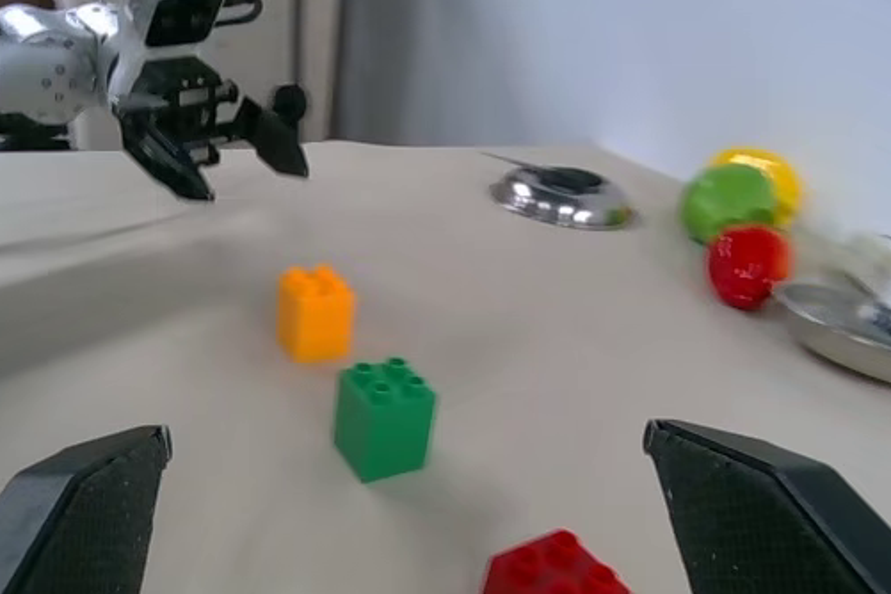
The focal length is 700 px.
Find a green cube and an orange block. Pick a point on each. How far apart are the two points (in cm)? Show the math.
Green cube: pixel (383, 408), depth ≈ 28.1 cm
Orange block: pixel (315, 301), depth ≈ 35.6 cm
Gap across the image ≈ 6.2 cm
Depth gap = 35.6 − 28.1 = 7.5 cm
Total distance = √(gap across the image² + depth gap²) = √(6.2² + 7.5²) = 9.7 cm
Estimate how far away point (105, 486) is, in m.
0.079
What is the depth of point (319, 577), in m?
0.245
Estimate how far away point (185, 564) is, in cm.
24.3
